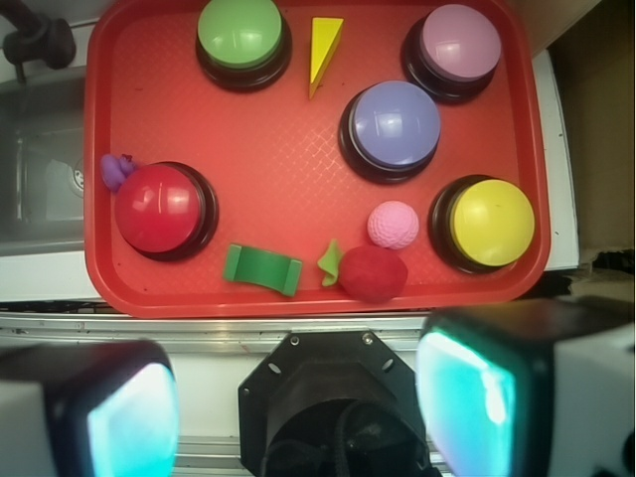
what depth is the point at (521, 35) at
about 0.287 m
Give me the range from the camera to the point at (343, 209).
about 0.291 m
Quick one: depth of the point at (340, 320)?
about 0.278 m
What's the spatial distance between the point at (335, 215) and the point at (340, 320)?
about 0.091 m
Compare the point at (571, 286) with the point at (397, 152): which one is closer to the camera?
the point at (397, 152)
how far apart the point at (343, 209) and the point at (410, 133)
about 0.083 m
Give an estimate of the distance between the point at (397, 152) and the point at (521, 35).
about 0.185 m
